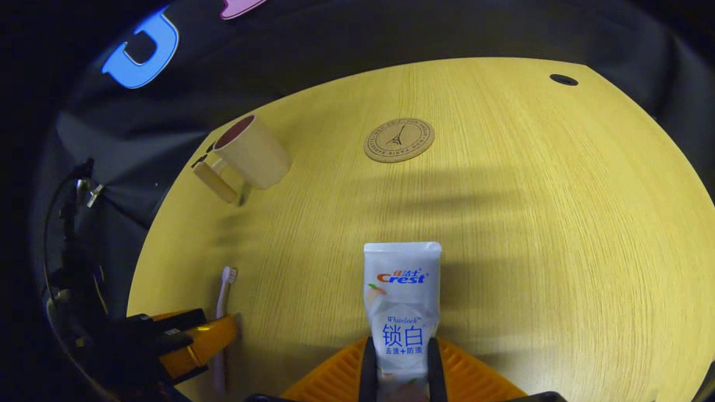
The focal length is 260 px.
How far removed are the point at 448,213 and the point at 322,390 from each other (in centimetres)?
18.5

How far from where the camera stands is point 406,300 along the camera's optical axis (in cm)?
12.0

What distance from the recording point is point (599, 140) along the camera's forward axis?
187 millimetres

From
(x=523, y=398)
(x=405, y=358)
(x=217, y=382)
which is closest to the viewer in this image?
(x=523, y=398)

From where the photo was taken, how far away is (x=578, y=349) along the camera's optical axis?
0.093 m

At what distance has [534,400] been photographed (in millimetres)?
41

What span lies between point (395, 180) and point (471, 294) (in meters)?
0.151

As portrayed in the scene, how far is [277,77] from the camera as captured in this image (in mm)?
532

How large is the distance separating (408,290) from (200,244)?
36.5 cm

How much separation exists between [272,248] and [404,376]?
21.6 cm

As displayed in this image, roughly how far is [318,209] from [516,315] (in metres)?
0.227

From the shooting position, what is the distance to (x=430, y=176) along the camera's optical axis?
0.807 ft

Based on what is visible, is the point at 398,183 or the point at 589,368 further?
the point at 398,183

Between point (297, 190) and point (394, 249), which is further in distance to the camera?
point (297, 190)

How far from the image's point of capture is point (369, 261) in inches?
5.34

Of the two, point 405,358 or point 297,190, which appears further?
point 297,190

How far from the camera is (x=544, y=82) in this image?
0.953ft

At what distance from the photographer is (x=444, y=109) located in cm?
31.4

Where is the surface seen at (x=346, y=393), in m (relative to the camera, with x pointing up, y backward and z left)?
(-0.087, -0.073, 0.009)

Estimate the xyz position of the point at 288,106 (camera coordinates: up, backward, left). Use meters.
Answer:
(0.256, -0.540, 0.170)

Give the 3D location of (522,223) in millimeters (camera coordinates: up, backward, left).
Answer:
(-18, -176, -137)

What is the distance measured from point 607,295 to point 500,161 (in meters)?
0.180

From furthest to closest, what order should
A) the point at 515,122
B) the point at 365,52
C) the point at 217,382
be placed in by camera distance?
the point at 365,52 > the point at 515,122 > the point at 217,382
